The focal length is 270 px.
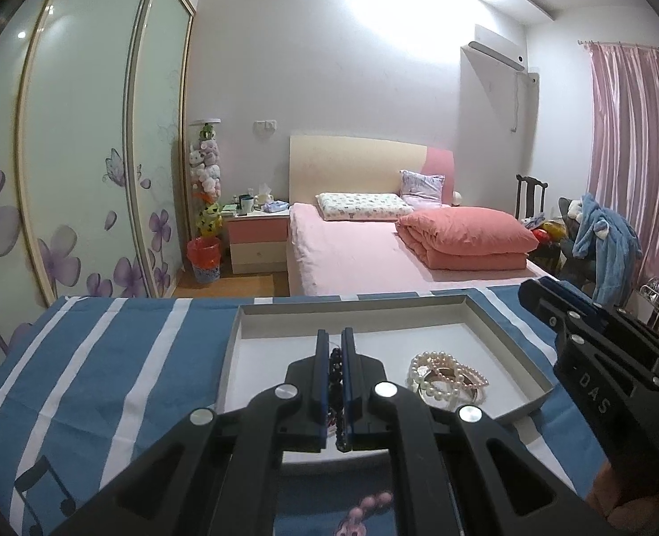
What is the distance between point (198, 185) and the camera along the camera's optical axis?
183.4 centimetres

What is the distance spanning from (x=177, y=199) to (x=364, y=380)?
7.214ft

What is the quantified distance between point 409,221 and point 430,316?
47.65 inches

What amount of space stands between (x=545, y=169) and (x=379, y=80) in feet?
6.503

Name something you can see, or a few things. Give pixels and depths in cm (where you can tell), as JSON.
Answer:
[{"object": "shallow white tray", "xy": [475, 344], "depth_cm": 31.8}, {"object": "wardrobe", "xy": [91, 158]}, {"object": "dark beaded string", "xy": [336, 372]}, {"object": "pink bed", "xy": [358, 252], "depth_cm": 137.3}]

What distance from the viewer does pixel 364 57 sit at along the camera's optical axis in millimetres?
1774

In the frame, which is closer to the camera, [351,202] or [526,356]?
[526,356]

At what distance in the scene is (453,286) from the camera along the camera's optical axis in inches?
43.58

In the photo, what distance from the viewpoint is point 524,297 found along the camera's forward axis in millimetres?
138

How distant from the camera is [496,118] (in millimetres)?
2145

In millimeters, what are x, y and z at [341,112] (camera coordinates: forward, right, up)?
(1963, 94, 1254)

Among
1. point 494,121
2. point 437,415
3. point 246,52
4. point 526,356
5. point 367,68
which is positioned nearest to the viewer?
point 437,415

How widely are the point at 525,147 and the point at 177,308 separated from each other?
136.02 inches

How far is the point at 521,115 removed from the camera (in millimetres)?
2152

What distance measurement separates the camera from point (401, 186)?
218.6 cm

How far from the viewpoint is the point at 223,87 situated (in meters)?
1.704

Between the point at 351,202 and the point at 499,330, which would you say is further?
the point at 351,202

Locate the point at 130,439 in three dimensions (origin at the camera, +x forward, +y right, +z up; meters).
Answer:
(0.165, -0.186, -0.157)
